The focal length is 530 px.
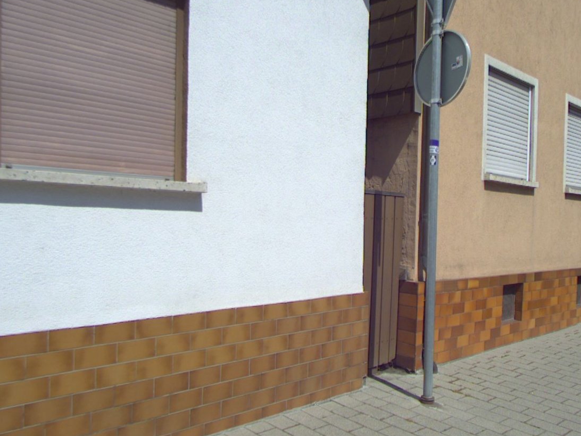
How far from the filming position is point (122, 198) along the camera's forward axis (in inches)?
126

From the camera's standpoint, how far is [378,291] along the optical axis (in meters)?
5.00

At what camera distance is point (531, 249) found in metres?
6.92

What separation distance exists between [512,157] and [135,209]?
5074 mm

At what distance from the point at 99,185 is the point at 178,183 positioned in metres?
0.47

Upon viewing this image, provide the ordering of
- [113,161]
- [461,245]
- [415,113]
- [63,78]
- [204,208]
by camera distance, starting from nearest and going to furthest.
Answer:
[63,78] → [113,161] → [204,208] → [415,113] → [461,245]

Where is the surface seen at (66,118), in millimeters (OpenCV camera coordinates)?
(-1252, -535, 3052)

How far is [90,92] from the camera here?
10.3ft

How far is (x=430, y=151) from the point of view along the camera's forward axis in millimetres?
5191

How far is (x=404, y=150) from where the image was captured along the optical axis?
5380 mm

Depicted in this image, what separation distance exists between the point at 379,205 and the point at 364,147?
62cm

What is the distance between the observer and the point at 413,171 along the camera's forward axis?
5314 mm

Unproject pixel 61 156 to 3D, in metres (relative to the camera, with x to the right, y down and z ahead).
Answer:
(-1.27, -0.33, 3.04)

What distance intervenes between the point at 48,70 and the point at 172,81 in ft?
2.52

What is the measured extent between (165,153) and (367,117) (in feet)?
9.47

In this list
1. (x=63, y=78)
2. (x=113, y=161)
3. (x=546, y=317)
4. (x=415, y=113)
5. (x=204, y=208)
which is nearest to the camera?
(x=63, y=78)

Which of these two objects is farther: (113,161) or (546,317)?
(546,317)

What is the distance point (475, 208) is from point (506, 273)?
971 millimetres

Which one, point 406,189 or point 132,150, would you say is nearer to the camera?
point 132,150

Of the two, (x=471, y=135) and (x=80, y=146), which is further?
(x=471, y=135)

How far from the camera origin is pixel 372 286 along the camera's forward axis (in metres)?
4.99

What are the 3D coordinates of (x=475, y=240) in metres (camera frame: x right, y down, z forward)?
(2.12, 0.24, 5.95)

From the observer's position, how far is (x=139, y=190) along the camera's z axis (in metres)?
3.26
